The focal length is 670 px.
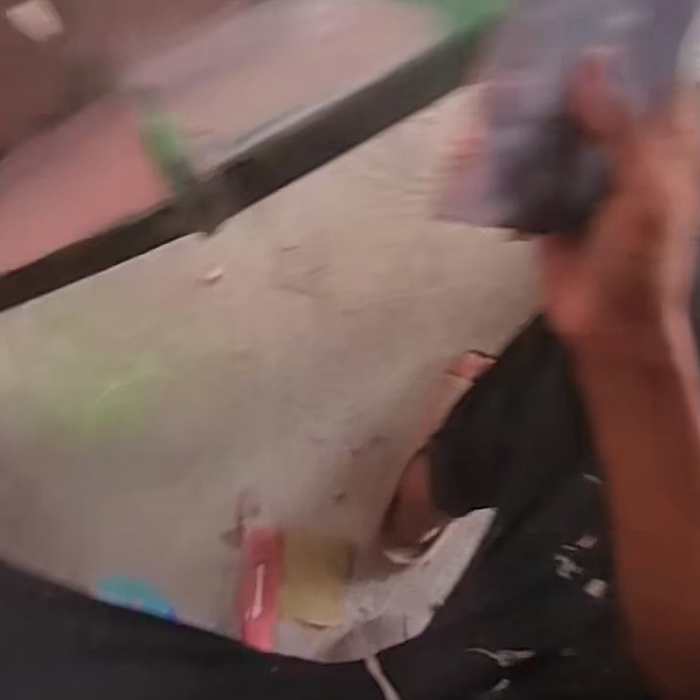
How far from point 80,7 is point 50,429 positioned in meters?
0.69

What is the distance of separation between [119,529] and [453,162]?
0.76 m

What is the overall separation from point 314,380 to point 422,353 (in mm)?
155

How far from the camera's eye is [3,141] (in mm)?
354

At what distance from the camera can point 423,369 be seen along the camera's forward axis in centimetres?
91.3

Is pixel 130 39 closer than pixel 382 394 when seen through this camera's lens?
Yes

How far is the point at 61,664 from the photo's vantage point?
1.311ft

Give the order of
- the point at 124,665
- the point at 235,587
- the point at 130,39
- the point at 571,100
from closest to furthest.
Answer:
1. the point at 571,100
2. the point at 130,39
3. the point at 124,665
4. the point at 235,587

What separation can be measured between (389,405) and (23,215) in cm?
59.7

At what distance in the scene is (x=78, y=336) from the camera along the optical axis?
888 millimetres

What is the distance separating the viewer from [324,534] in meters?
0.87

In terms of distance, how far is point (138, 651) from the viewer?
42.8cm

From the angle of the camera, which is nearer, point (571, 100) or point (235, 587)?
point (571, 100)

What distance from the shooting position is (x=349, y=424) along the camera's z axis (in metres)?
0.90

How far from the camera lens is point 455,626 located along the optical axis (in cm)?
46.7

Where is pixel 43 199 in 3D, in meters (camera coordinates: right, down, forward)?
(-0.165, -0.078, 0.364)

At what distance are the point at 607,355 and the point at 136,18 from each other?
27.1 cm

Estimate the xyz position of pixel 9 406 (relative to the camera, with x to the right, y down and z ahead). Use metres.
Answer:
(-0.448, 0.080, 0.857)

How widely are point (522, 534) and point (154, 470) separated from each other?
1.922 feet

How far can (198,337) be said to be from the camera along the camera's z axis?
0.91 m

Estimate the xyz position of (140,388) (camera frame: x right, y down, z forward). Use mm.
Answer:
(-288, 59, 901)

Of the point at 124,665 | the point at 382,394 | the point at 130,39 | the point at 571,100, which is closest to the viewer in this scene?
the point at 571,100
